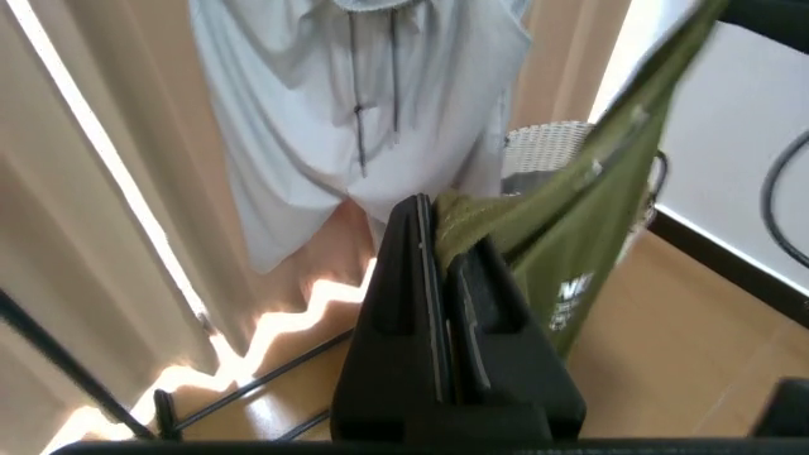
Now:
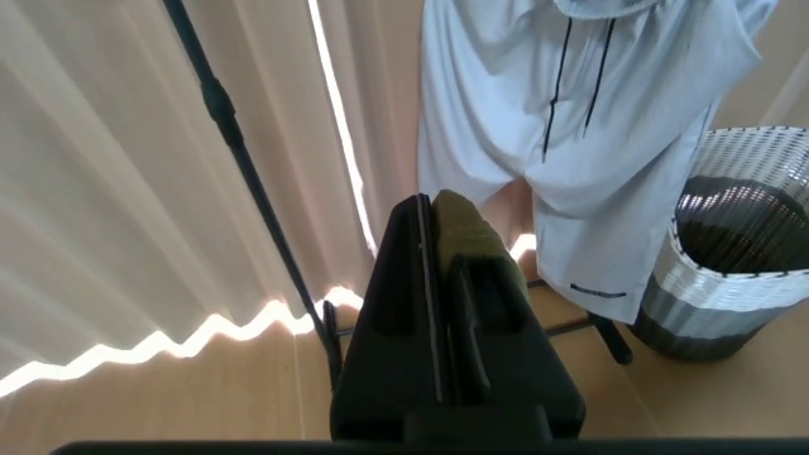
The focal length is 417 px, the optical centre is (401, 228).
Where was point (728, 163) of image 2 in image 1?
[535, 158]
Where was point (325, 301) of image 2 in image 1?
[155, 390]
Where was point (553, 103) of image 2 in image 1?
[357, 110]
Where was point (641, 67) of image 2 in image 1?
[433, 61]
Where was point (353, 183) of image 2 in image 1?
[150, 234]
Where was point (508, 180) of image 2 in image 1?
[336, 202]
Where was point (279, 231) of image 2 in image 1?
[34, 320]
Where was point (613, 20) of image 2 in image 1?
[393, 14]
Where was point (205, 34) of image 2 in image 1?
out of view
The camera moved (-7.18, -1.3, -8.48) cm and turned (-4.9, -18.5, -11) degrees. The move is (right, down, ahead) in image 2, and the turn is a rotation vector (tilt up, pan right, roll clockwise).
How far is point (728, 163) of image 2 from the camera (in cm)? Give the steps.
In image 1: (535, 158)
Lens distortion: small
With the camera's turn undone = (535, 158) rotated by (4.9, 18.5, 11) degrees = (729, 151)
Parallax in y = 151 - 163 = -12 px
Pixels from centre = 151 - 228 = -77 px
Depth = (focal length * move down - pixels from centre * move ahead) / parallax = (417 * (-1.3) - (-77) * (-8.48)) / (-12) = (-542.1 - 652.96) / (-12) = -1195.06 / (-12) = 99.6 cm
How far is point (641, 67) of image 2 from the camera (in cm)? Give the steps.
In image 1: (433, 61)
Lens distortion: small
With the camera's turn undone = (433, 61) rotated by (4.9, 18.5, 11) degrees = (622, 24)
Parallax in y = 24 - 67 = -43 px
Pixels from centre = 24 - 228 = -204 px
Depth = (focal length * move down - pixels from centre * move ahead) / parallax = (417 * (-1.3) - (-204) * (-8.48)) / (-43) = (-542.1 - 1729.92) / (-43) = -2272.02 / (-43) = 52.8 cm
